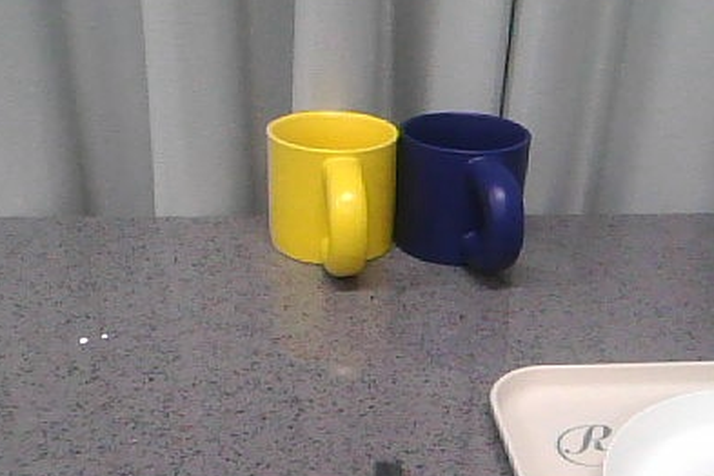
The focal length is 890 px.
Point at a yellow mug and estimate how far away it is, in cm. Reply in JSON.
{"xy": [333, 157], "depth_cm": 55.8}
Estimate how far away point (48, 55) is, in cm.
61.8
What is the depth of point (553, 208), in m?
0.70
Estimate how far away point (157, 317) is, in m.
0.53
